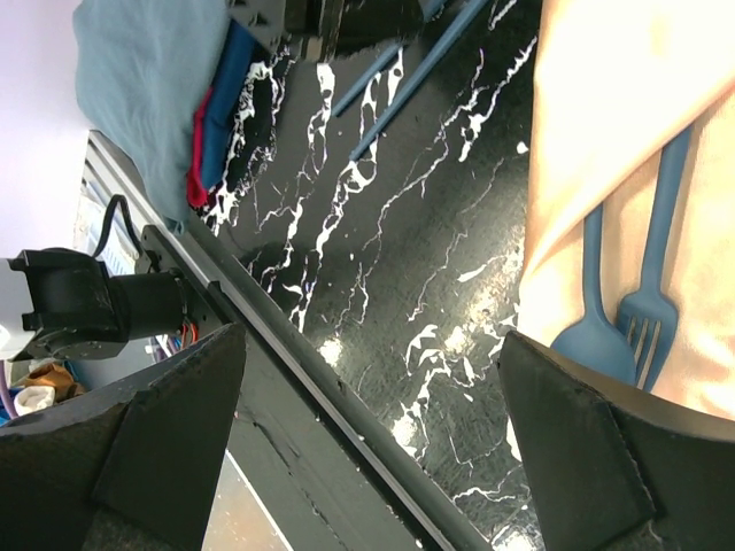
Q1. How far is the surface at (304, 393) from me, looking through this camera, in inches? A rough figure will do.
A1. The camera is 14 inches from the surface at (304, 393).

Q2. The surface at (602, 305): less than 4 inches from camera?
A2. no

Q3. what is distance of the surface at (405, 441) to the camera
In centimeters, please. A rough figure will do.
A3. The depth is 29 centimeters.

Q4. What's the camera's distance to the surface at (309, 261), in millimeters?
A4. I'd estimate 341 millimeters.

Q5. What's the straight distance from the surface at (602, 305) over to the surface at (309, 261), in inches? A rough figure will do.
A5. Just about 8 inches.

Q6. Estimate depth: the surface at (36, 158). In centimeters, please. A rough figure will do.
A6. It's roughly 57 centimeters from the lens.

